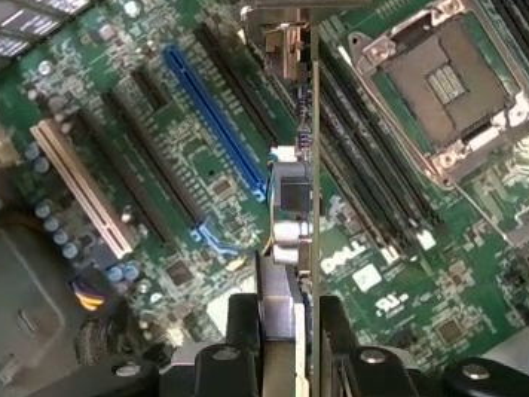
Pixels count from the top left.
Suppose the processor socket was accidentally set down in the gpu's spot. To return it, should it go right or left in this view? right
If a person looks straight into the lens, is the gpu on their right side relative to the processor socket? yes
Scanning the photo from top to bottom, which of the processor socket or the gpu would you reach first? the processor socket
